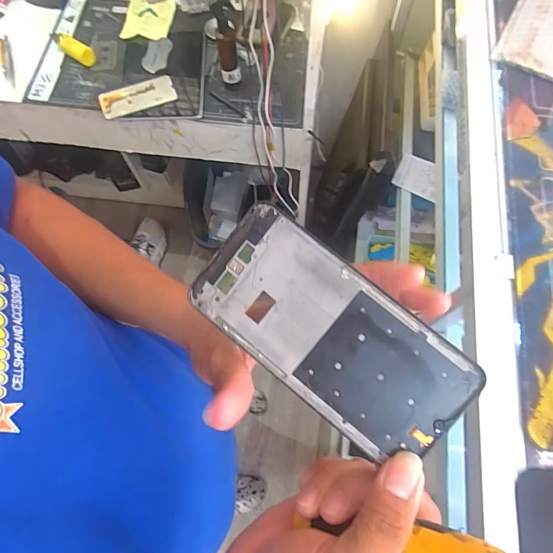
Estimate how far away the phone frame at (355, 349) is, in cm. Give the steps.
Edges: (221, 246), (447, 432)
Actual size across the view ≈ 16.0 cm
Size in pixels = sqrt((447 - 221)^2 + (432 - 246)^2) = 293 px
Focal length ≈ 370 px
Distance from the camera = focal length * actual size / size in pixels = 370 * 16.0 / 293 = 20.2 cm
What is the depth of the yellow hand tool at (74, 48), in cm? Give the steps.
Edges: (52, 36), (95, 62)
Actual size across the view ≈ 11.0 cm
Size in pixels = sqrt((95 - 52)^2 + (62 - 36)^2) = 50 px
Distance from the camera = focal length * actual size / size in pixels = 370 * 11.0 / 50 = 81.4 cm
